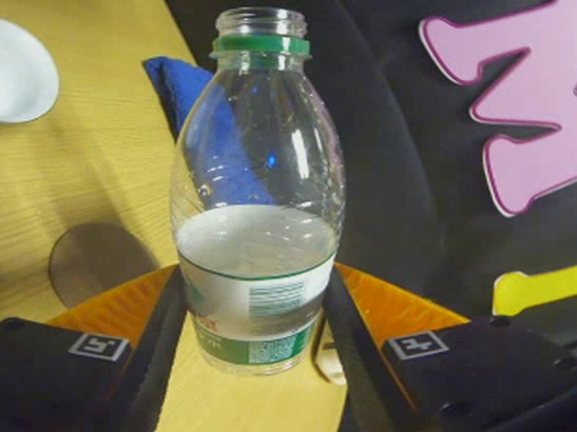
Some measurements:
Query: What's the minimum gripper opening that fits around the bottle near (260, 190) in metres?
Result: 0.057
